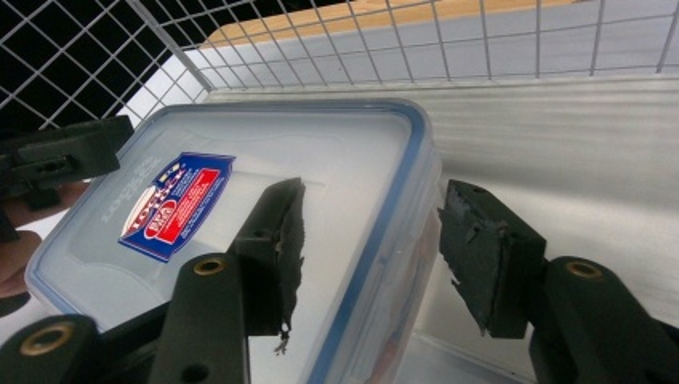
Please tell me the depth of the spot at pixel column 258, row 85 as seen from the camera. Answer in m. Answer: ~0.344 m
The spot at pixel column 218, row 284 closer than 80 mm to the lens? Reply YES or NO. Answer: YES
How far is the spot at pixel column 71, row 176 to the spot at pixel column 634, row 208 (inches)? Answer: ~10.6 in
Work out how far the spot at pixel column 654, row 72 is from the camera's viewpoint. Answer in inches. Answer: ~6.7 in
